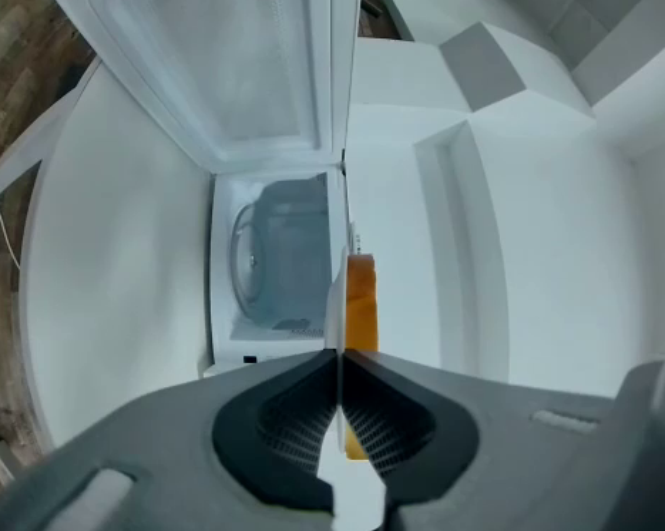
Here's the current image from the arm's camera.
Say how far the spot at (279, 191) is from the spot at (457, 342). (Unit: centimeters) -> Approximately 72.1 centimeters.
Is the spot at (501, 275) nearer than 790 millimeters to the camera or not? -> Yes.
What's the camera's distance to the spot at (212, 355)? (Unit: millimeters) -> Approximately 345 millimeters.
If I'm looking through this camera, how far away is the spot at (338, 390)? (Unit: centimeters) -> Approximately 10.8 centimeters.
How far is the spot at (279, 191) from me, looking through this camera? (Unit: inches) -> Approximately 18.7 inches.
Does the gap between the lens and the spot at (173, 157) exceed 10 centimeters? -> Yes.
